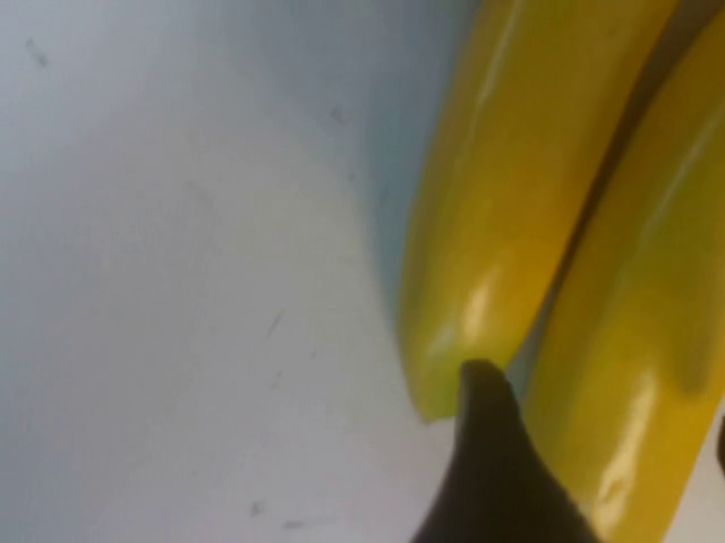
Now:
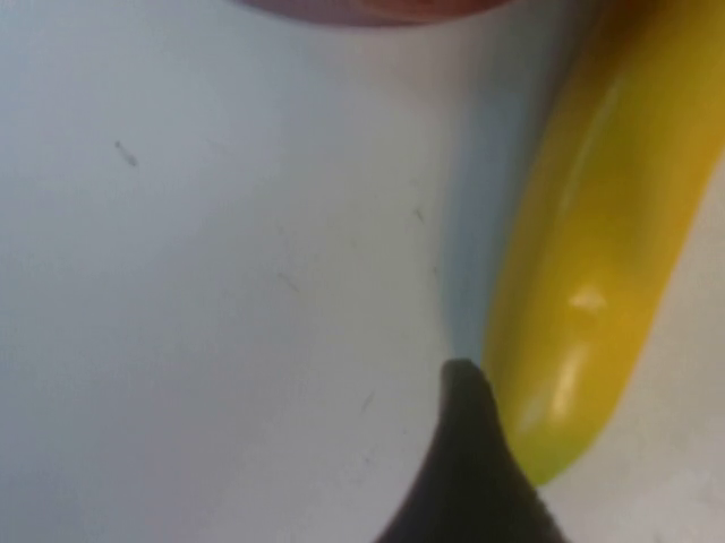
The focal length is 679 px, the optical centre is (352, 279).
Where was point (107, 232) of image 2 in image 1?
[16, 127]
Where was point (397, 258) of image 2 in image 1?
[326, 159]
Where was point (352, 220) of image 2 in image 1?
[279, 115]
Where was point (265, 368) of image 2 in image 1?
[185, 278]
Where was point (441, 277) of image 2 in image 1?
[373, 179]
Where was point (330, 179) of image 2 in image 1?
[254, 69]
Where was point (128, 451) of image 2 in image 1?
[41, 367]
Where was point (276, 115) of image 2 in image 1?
out of view
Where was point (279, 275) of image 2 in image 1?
[199, 176]
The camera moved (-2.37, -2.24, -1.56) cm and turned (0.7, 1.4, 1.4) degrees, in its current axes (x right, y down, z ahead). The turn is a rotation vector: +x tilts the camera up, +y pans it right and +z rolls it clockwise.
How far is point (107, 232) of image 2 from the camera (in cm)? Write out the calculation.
Match in image 1: (16, 127)
Lens distortion: small
Corrected for the turn = (16, 127) rotated by (-0.7, -1.4, -1.4) degrees = (-8, 142)
Shift in x = -8 − 107 = -115 px
Pixels from centre = -8 − 352 = -360 px
Depth = (focal length × move right − pixels from centre × move ahead) ÷ shift = (679 × (-2.37) − (-360) × (-1.56)) ÷ (-115) = (-1609.23 − 561.6) ÷ (-115) = -2170.83 ÷ (-115) = 18.9 cm
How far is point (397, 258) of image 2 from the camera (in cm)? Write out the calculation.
Match in image 1: (326, 159)
Lens distortion: small
Corrected for the turn = (326, 159) rotated by (-0.7, -1.4, -1.4) degrees = (307, 168)
Shift in x = 307 − 397 = -90 px
Pixels from centre = 307 − 352 = -45 px
Depth = (focal length × move right − pixels from centre × move ahead) ÷ shift = (679 × (-2.37) − (-45) × (-1.56)) ÷ (-90) = (-1609.23 − 70.2) ÷ (-90) = -1679.43 ÷ (-90) = 18.7 cm
